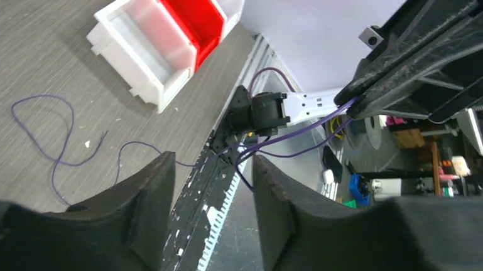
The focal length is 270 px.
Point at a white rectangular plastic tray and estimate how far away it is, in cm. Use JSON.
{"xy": [137, 38], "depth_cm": 50.7}
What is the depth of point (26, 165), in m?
0.356
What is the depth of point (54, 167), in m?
0.377
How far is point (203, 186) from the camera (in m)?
0.557
